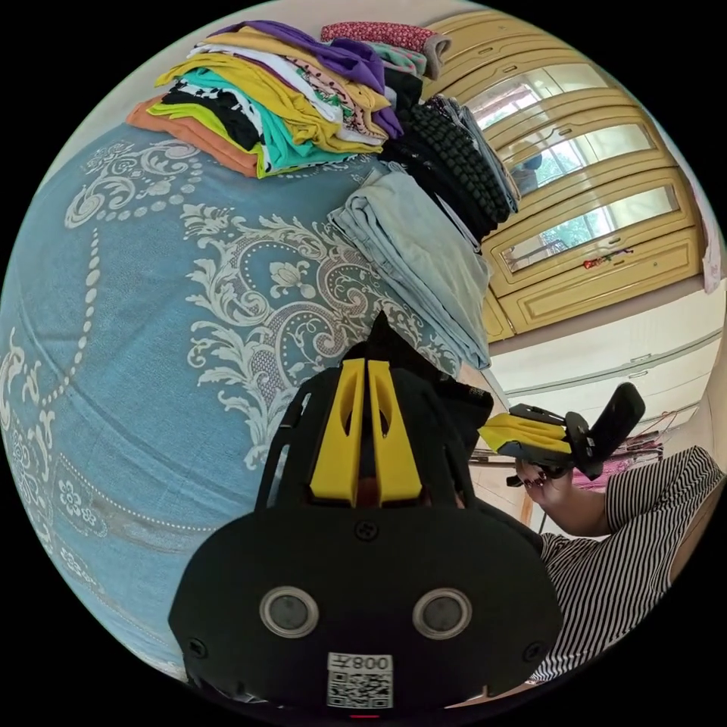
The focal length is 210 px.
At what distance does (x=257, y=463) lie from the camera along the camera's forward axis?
7.55 inches

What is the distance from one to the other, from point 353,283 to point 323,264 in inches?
2.14

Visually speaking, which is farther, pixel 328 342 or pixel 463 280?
pixel 463 280

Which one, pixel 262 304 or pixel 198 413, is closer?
pixel 198 413

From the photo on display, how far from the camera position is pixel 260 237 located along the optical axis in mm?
233

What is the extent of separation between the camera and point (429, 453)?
0.072m

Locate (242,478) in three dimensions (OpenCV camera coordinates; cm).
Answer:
(-12.7, 11.1, 17.9)

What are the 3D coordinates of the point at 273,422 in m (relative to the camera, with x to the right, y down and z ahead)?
(-0.100, 0.057, 0.211)

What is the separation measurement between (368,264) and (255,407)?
28.7 centimetres

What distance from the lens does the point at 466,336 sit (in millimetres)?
401

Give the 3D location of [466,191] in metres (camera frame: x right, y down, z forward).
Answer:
(0.304, -0.539, 0.470)

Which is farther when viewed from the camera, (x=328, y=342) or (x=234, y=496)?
(x=328, y=342)

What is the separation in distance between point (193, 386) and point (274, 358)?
9.3 centimetres

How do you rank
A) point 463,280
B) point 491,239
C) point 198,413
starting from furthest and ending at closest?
point 491,239
point 463,280
point 198,413

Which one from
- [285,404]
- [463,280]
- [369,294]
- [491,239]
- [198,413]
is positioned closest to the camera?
[198,413]

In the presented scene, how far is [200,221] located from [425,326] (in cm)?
40.7

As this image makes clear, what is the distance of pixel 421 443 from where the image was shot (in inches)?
2.99

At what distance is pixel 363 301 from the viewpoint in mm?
318

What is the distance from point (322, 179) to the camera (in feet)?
1.053

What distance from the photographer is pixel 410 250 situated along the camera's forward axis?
0.316m

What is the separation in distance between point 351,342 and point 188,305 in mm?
209

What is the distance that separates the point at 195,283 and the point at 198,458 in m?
0.185

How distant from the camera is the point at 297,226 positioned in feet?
0.894
